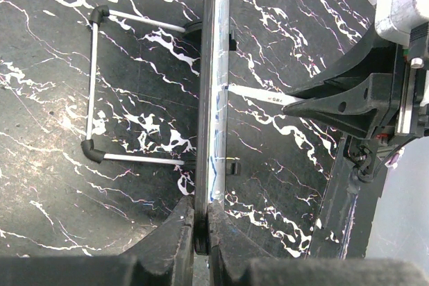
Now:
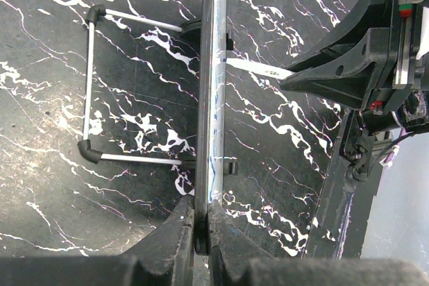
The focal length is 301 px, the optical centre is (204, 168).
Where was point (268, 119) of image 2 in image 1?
[272, 120]
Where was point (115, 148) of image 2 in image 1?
[118, 148]
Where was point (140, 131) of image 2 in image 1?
[143, 131]
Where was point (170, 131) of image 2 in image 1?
[173, 131]
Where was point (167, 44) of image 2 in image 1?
[171, 44]
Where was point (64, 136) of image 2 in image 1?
[67, 136]
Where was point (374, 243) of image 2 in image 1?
[378, 245]
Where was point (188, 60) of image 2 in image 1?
[191, 61]
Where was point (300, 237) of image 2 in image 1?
[304, 238]
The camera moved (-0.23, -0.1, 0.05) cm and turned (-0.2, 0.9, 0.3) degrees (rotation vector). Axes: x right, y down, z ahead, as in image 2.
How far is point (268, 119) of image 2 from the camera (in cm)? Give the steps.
Same point in image 1: (272, 120)
Lens distortion: small
Without the rotation = (272, 120) rotated by (0.2, -0.9, -0.3) degrees = (267, 119)
Disparity in x = 267 - 268 = -1 px, too small to triangulate
Estimated depth: about 41.4 cm
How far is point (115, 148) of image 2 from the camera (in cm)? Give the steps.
Same point in image 1: (118, 148)
Lens distortion: small
Without the rotation = (118, 148) rotated by (0.2, -0.9, -0.3) degrees = (113, 147)
Disparity in x = 113 - 115 = -2 px, too small to triangulate
Estimated depth: about 29.9 cm
